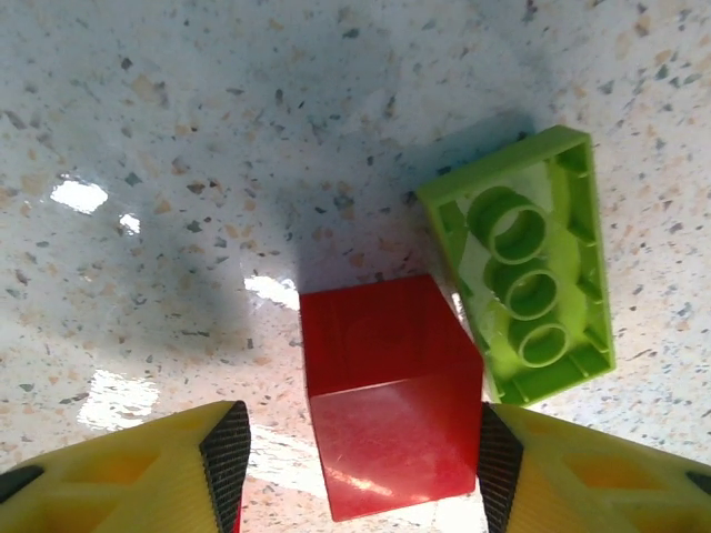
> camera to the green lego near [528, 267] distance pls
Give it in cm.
It's roughly 9.1 cm from the lens.
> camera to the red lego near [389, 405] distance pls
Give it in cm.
It's roughly 7.6 cm from the lens.
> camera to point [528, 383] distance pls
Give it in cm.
It's roughly 11.0 cm from the lens.
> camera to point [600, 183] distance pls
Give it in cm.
It's roughly 9.8 cm from the lens.
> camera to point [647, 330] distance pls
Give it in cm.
It's roughly 12.3 cm from the lens.
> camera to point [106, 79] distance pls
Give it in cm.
It's roughly 7.2 cm from the lens.
